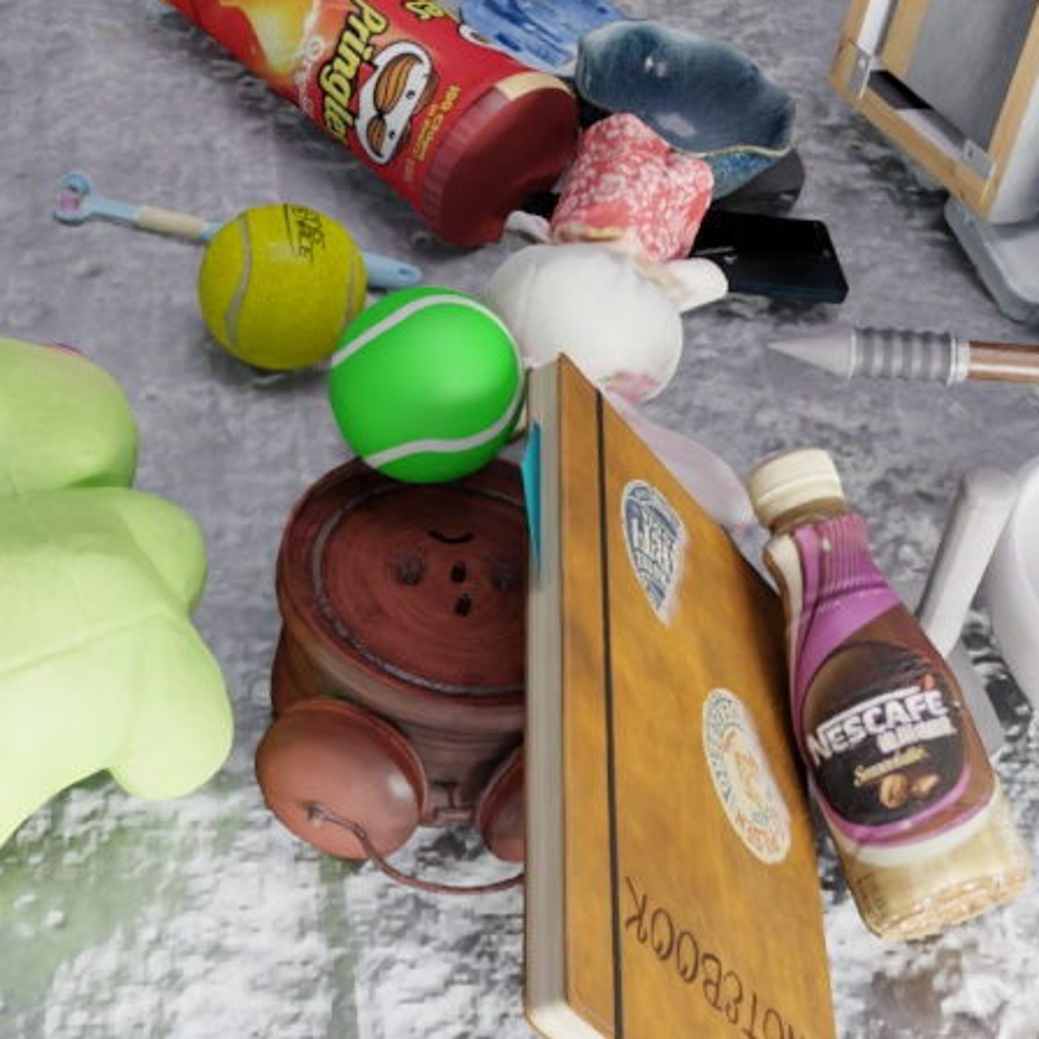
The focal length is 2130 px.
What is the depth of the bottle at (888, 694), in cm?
73.1
